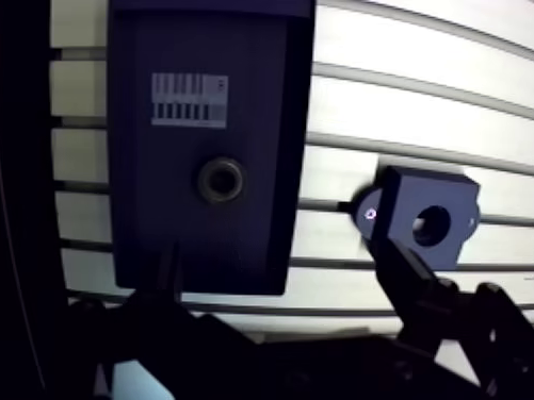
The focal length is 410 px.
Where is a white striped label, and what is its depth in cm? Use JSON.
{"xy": [189, 94], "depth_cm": 26.3}
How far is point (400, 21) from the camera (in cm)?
24.3
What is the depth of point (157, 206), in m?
0.294
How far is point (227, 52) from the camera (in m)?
0.252
